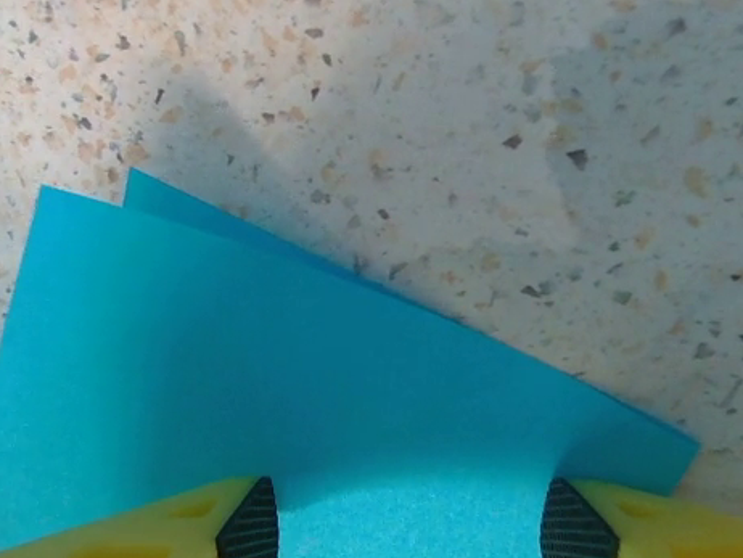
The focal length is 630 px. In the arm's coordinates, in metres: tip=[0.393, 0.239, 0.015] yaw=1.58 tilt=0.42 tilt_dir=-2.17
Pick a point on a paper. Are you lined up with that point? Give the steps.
Paper: pixel (290, 364)
Where the gripper would land: (419, 497)
Offset right in the image ~ -0.020 m
Offset up in the image ~ 0.020 m
Image right, in the arm's axes = (cos(yaw), sin(yaw)) = (cos(1.58), sin(1.58)) = (-0.009, 1.000)
Image up, in the arm's axes = (-sin(yaw), cos(yaw)) = (-1.000, -0.009)
Move = offset right * image right + offset up * image up = -0.020 * (-0.009, 1.000) + 0.020 * (-1.000, -0.009) = (-0.020, -0.020) m
New position = tip + move = (0.393, 0.239) + (-0.020, -0.020) = (0.373, 0.219) m
Length of the move = sqrt((-0.020)**2 + (-0.020)**2) = 0.028 m
Lined up (within 0.02 m)? 0.028 >= 0.02, so no
